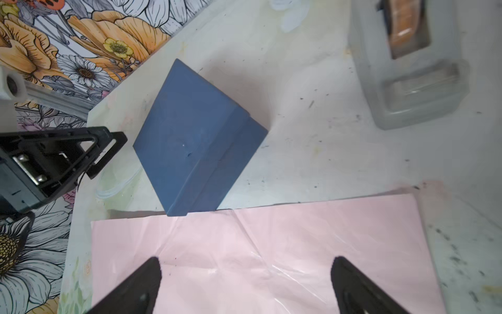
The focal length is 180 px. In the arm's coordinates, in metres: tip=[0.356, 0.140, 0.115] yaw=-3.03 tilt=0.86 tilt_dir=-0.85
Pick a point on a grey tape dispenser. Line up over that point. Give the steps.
Grey tape dispenser: pixel (412, 73)
Spot straight below the gripper: (301, 237)
Error right in the picture ~ 0.098 m
Error up in the picture ~ 0.119 m
Picture right, in the arm's axes = (cos(yaw), sin(yaw)) = (cos(-3.03), sin(-3.03)) = (-0.994, -0.111)
Picture up, in the arm's axes = (-sin(yaw), cos(yaw)) = (0.111, -0.994)
Move = error right * picture right + error up * picture up = 0.098 * (-0.994, -0.111) + 0.119 * (0.111, -0.994) = (-0.084, -0.129) m
Goal = tip + move = (0.356, 0.140) + (-0.084, -0.129) = (0.272, 0.011) m
Length of the move = sqrt((-0.084)**2 + (-0.129)**2) = 0.154 m
Lined up already (within 0.02 m)? 0.154 >= 0.02, so no
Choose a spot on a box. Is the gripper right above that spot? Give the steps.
Box: pixel (195, 141)
Spot straight below the gripper: (301, 237)
Error right in the picture ~ -0.080 m
Error up in the picture ~ 0.091 m
Picture right, in the arm's axes = (cos(yaw), sin(yaw)) = (cos(-3.03), sin(-3.03)) = (-0.994, -0.111)
Picture up, in the arm's axes = (-sin(yaw), cos(yaw)) = (0.111, -0.994)
Move = error right * picture right + error up * picture up = -0.080 * (-0.994, -0.111) + 0.091 * (0.111, -0.994) = (0.090, -0.082) m
Goal = tip + move = (0.356, 0.140) + (0.090, -0.082) = (0.446, 0.058) m
Length of the move = sqrt(0.090**2 + (-0.082)**2) = 0.122 m
Lined up (within 0.02 m)? 0.122 >= 0.02, so no
